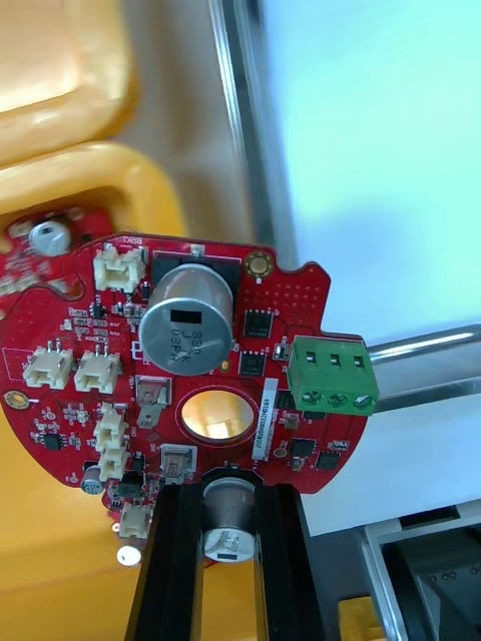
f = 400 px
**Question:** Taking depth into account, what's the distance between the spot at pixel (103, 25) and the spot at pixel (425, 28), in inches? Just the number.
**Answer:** 6

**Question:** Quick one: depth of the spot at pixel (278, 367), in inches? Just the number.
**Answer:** 4

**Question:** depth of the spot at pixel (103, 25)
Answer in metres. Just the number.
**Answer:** 0.12

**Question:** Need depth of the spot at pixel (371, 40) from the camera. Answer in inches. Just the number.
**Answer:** 7

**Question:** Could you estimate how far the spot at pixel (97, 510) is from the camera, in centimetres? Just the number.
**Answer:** 28

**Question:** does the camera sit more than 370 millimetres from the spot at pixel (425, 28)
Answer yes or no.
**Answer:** no

